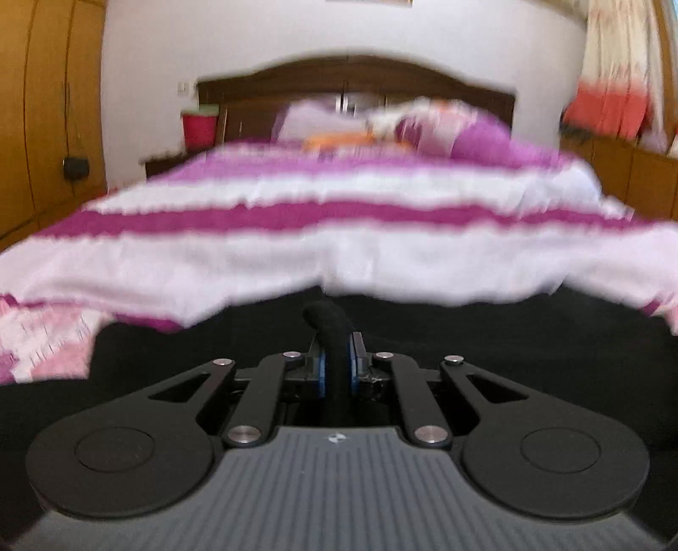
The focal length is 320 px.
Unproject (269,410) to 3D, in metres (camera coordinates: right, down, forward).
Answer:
(-0.016, 0.034, 0.068)

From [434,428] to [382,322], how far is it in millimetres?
167

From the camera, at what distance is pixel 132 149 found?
1910 millimetres

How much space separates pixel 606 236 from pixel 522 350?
0.384 meters

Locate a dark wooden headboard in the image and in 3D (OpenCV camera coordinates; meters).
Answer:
(356, 81), at (0.110, -1.158, 1.745)

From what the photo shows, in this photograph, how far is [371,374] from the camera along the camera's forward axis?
0.101 meters

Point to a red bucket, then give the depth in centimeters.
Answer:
[198,129], 167.5 centimeters

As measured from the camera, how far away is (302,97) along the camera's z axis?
5.805 ft

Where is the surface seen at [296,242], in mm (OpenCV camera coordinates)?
(-43, -24, 326)

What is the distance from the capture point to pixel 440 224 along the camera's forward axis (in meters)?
0.423

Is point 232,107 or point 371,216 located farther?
point 232,107

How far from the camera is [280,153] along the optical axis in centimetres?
128.4

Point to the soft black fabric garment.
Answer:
[487,352]

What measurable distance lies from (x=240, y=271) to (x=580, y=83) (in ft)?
8.698

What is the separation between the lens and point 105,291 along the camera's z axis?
0.826 ft

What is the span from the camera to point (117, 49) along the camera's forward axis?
1.544m

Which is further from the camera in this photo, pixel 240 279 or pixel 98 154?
pixel 98 154

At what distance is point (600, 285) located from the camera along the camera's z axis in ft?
0.871

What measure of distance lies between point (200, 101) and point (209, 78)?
0.177m

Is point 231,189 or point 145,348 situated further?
point 231,189
